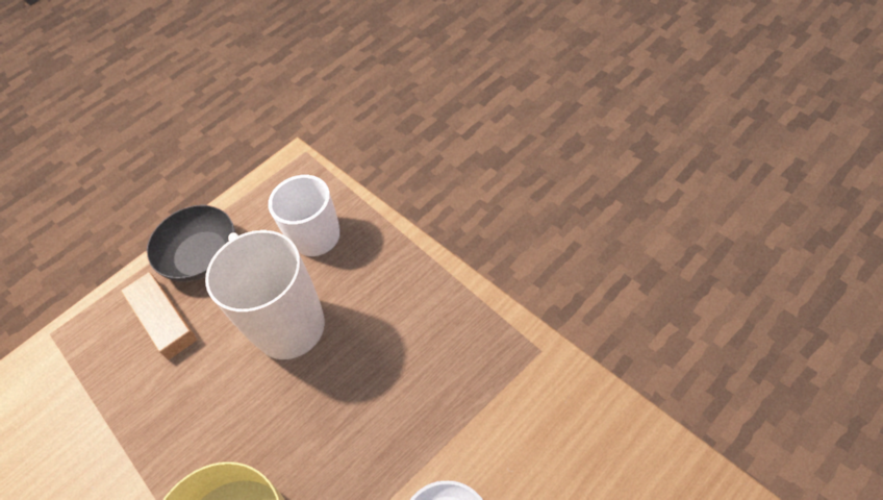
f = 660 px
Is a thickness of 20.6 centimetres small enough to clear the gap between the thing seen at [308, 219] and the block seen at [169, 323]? no
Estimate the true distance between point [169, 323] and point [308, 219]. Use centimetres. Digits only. 19.0
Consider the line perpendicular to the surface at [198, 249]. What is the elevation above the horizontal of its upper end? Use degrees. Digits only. 90
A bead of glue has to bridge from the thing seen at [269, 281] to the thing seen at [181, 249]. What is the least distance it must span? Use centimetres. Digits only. 3.7
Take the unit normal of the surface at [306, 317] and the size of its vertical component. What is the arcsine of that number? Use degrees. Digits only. 3
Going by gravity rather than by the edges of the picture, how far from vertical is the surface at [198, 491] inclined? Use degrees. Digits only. 6
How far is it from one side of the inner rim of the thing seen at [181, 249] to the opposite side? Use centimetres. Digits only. 10.1
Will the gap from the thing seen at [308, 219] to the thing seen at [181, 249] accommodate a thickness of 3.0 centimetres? yes
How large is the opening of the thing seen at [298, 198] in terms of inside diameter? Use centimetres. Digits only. 6.3
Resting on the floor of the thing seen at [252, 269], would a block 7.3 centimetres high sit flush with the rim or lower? yes
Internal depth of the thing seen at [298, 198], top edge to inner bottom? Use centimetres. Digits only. 6.5
